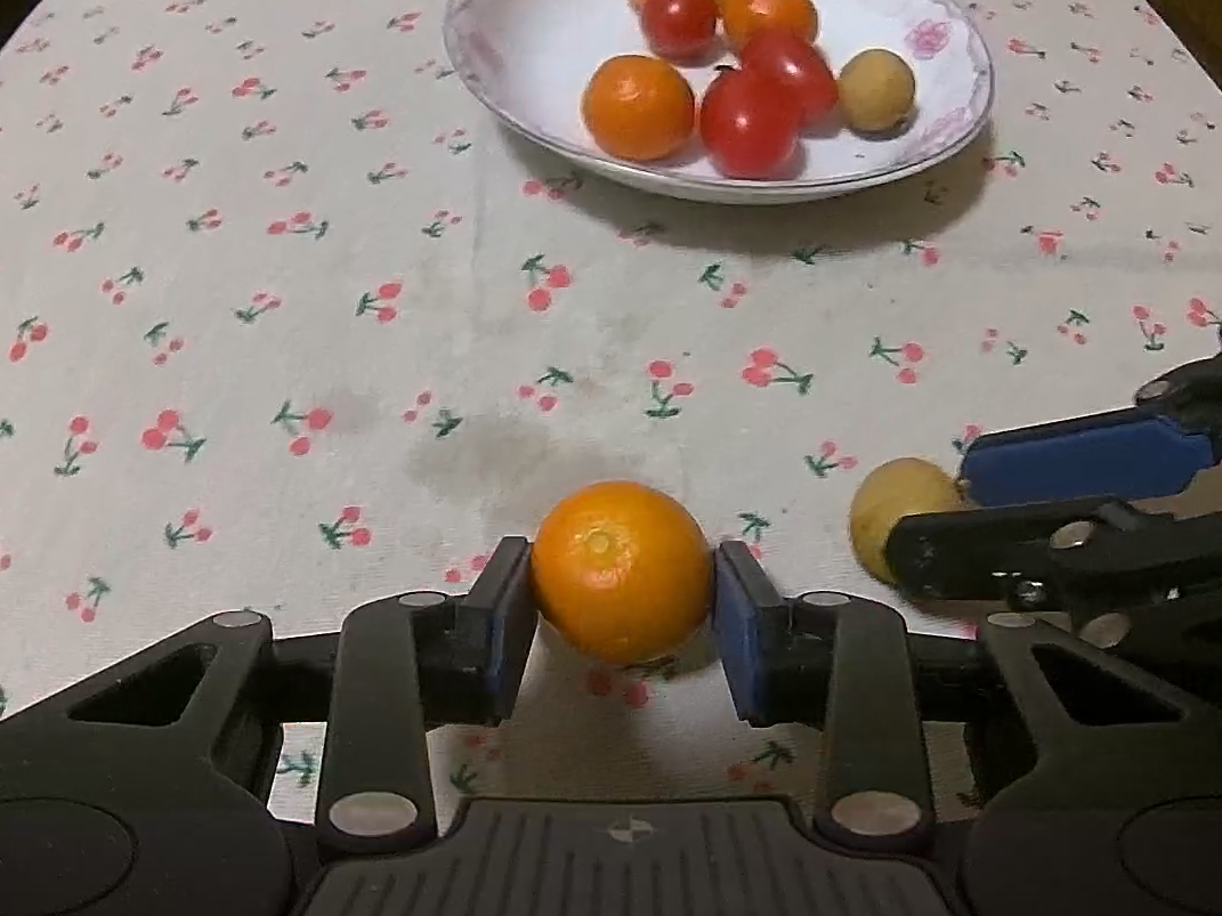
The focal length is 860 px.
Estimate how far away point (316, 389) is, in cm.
21.1
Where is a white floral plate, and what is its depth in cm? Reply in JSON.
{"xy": [517, 30], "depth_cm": 28.5}
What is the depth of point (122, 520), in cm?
18.4
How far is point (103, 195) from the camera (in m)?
0.25
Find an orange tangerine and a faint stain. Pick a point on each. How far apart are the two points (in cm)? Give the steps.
Orange tangerine: at (620, 570), depth ≈ 13.5 cm
Faint stain: at (495, 453), depth ≈ 20.4 cm
Offset in the image plane ≈ 3.3 cm
Depth offset = 20.4 − 13.5 = 6.9 cm
Straight-line distance = √(offset in the image plane² + depth offset²) = √(3.3² + 6.9²) = 7.6 cm
